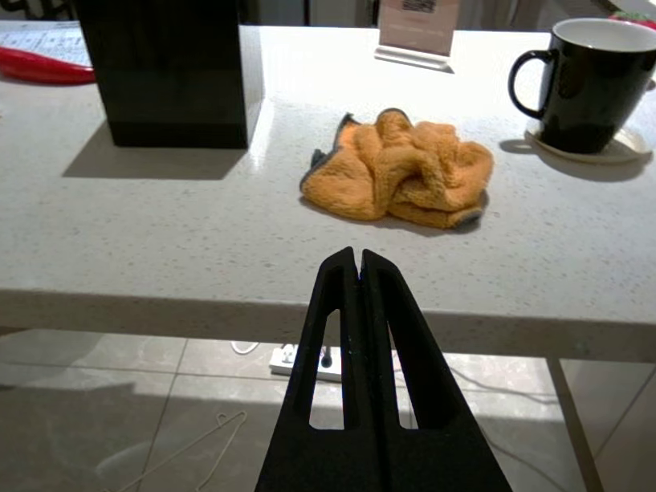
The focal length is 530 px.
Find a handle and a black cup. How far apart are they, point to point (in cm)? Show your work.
Handle: pixel (546, 54), depth ≈ 45.9 cm
Black cup: pixel (603, 53), depth ≈ 42.7 cm
Offset across the image ≈ 3.5 cm
Depth offset = 45.9 - 42.7 = 3.2 cm
Distance = √(offset across the image² + depth offset²) = √(3.5² + 3.2²) = 4.7 cm
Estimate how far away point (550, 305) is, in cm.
34.8
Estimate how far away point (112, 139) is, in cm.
50.1
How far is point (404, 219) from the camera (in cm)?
41.9
